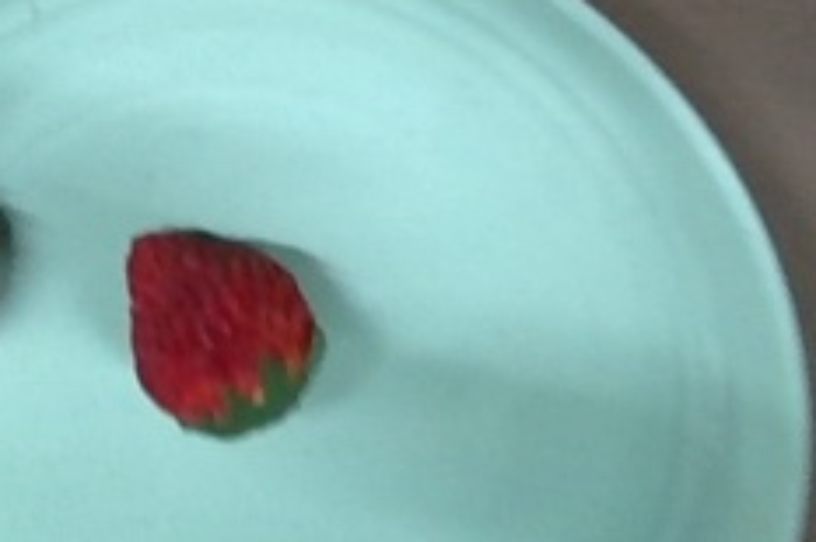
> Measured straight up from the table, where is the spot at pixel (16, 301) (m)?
0.000
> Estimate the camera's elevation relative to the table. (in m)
0.236
